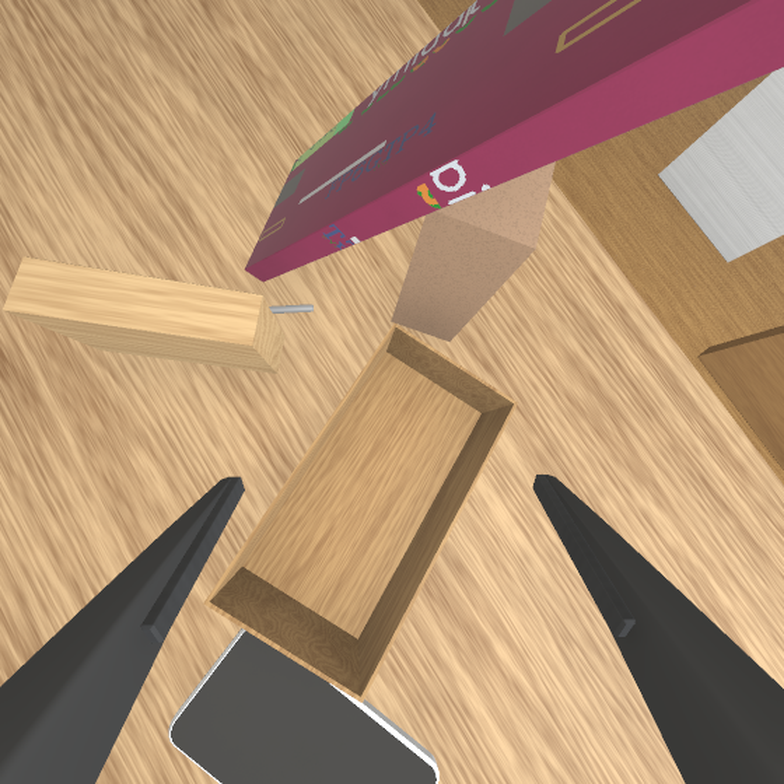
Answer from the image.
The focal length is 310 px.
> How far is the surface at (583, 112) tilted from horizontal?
~90°.
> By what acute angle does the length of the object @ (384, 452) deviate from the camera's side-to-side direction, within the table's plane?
~58°.
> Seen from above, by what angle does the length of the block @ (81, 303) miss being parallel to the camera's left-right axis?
~6°.
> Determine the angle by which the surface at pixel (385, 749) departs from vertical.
~90°.
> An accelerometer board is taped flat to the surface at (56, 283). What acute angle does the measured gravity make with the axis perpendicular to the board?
~0°.
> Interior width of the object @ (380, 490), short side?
~86 millimeters.
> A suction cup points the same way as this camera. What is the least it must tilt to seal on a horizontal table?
~13°.
